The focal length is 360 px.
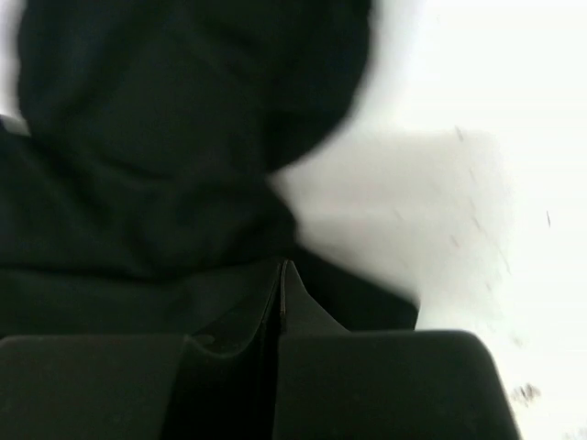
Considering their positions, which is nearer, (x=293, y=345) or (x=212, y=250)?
(x=293, y=345)

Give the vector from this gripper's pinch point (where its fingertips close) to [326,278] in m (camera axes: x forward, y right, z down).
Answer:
(0.038, 0.021, 0.009)

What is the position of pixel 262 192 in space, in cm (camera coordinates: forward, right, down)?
(17.7, -1.6, -1.5)

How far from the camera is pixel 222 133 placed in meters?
0.169

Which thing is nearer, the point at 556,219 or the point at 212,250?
the point at 556,219

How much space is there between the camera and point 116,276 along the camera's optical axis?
199mm

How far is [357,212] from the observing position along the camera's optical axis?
182 millimetres

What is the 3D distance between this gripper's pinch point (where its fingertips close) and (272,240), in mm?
34

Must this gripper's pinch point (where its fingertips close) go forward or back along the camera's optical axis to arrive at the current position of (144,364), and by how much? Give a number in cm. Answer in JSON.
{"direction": "back", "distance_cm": 11.7}

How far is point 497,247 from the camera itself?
157 mm

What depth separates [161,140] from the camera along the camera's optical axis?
17.6 cm

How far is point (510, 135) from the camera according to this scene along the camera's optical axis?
0.145m

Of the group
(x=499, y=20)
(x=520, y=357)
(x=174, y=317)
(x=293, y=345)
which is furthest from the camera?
(x=174, y=317)

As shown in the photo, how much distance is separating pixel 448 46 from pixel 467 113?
29 millimetres

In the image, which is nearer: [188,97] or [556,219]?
[556,219]

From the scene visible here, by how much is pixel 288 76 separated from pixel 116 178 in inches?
4.08

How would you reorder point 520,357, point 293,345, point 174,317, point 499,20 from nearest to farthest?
point 293,345 → point 499,20 → point 520,357 → point 174,317

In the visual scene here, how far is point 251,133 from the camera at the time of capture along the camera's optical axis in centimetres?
16.9

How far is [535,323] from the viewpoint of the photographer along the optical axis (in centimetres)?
15.7

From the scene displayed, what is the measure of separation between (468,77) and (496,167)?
0.128 feet

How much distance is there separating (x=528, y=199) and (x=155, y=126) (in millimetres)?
172

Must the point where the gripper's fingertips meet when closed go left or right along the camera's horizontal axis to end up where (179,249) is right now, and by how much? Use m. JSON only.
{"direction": "left", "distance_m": 0.054}

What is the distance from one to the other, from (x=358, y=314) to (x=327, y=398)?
0.158 metres

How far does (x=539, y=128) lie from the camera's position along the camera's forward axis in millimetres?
141

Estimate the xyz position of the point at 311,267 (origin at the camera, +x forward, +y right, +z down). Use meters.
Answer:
(0.187, 0.008, 0.023)

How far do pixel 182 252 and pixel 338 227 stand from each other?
0.265 ft

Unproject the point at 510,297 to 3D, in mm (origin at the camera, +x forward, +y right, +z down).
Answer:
(159, 96, 33)
